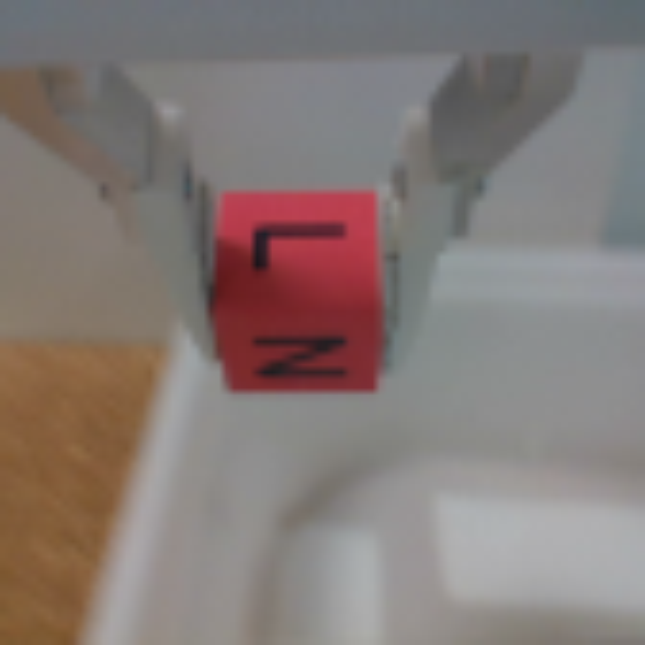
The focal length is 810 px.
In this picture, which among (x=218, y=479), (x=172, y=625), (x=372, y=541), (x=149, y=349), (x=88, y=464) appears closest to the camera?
(x=172, y=625)

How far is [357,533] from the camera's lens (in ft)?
1.100

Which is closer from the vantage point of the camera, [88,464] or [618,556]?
[618,556]

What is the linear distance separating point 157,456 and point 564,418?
187 mm

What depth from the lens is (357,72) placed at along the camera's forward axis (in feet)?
1.125

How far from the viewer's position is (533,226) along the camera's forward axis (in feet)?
1.261

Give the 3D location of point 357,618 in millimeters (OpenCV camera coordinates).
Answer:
(10, 112, 307)

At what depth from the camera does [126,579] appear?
21.0cm

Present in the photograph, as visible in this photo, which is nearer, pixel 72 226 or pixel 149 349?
pixel 72 226

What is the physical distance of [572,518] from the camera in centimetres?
34.1

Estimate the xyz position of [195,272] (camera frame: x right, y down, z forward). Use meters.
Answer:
(-0.027, -0.010, 0.159)

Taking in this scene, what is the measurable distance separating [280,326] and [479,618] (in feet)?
0.615

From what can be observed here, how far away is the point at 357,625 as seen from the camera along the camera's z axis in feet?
1.000

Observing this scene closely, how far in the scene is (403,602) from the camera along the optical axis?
31.2cm

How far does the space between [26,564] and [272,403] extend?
12.0 cm

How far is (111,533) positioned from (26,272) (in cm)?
14.4

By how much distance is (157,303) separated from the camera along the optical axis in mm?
416

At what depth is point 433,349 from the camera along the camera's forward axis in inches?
12.93

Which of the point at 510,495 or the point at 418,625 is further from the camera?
the point at 510,495

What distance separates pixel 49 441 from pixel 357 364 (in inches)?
9.37

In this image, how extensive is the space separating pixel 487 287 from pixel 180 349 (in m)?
0.122

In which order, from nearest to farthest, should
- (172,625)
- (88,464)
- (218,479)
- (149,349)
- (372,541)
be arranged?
(172,625) < (218,479) < (372,541) < (88,464) < (149,349)

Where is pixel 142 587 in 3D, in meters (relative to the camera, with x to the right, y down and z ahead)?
(-0.049, 0.068, 0.210)
